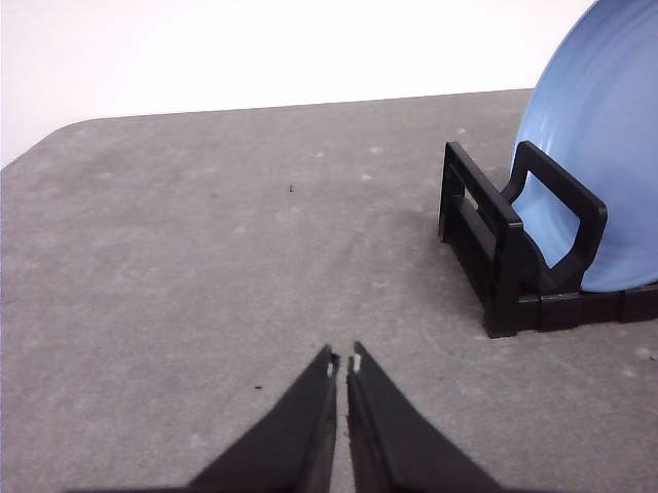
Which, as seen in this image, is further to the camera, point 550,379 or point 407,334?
point 407,334

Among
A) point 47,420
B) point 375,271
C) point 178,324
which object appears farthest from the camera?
point 375,271

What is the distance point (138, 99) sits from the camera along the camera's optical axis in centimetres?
69.5

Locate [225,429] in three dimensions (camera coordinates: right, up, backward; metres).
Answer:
(-0.059, -0.094, -0.238)

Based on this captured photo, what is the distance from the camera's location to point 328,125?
0.618 m

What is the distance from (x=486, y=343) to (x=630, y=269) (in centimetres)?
8.9

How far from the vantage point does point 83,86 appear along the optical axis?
0.682 meters

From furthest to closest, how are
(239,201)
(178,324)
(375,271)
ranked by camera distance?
(239,201) > (375,271) > (178,324)

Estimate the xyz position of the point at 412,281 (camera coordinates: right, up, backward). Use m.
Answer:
(0.050, -0.026, -0.331)

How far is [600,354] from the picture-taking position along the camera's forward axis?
265 millimetres

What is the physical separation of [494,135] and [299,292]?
347 millimetres

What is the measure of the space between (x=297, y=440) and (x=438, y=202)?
366 millimetres

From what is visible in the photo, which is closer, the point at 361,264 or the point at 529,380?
the point at 529,380

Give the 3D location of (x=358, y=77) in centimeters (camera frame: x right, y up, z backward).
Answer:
(2.4, 24.8, -68.8)

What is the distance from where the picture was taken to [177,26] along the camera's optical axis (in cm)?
64.7

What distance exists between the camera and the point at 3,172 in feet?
1.817

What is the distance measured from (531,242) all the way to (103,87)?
0.644 metres

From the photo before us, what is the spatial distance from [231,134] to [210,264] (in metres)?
0.300

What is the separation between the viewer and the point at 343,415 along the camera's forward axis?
0.379 ft

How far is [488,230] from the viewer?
30.8 centimetres

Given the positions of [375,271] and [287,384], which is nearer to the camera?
[287,384]

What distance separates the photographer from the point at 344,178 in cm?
48.1

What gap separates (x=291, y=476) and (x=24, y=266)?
39.4 cm
